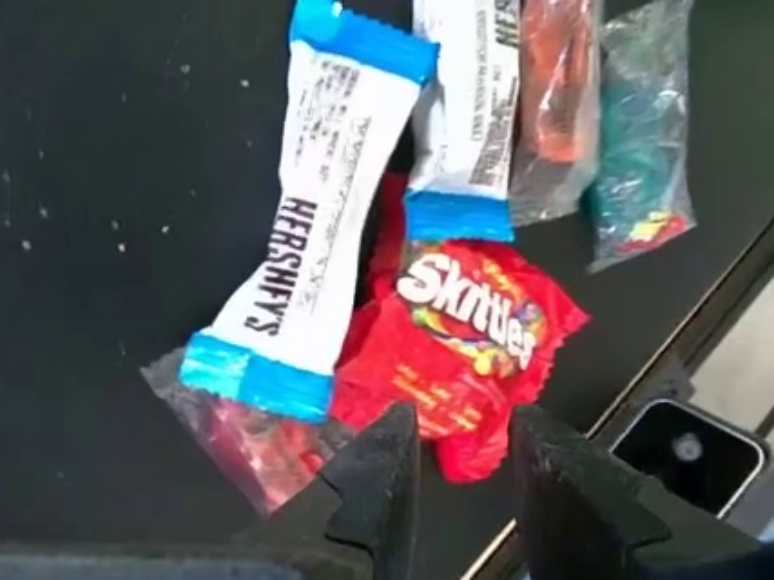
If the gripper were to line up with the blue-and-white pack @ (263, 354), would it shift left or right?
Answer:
Left
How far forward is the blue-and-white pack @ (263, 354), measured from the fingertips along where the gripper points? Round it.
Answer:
1 inch
